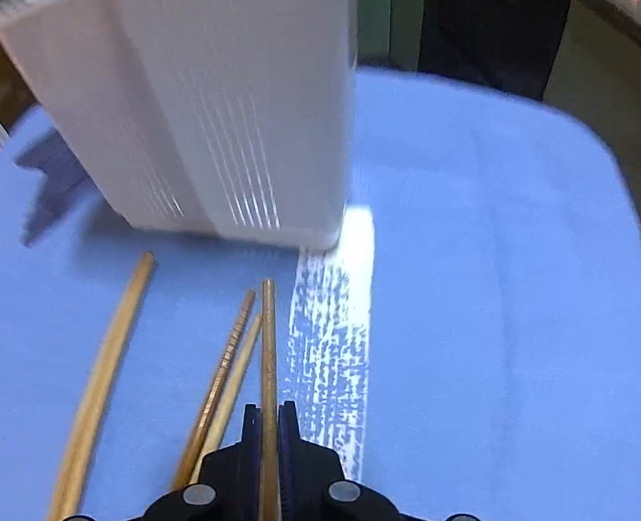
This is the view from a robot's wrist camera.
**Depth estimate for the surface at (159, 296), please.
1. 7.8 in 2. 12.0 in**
1. 7.8 in

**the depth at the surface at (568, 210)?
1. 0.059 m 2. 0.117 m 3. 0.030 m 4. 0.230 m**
4. 0.230 m

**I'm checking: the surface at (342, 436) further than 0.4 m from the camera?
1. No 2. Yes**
1. No

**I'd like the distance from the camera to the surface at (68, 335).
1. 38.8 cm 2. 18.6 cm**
2. 18.6 cm

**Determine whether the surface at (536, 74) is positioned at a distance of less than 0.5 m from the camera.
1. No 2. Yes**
1. No

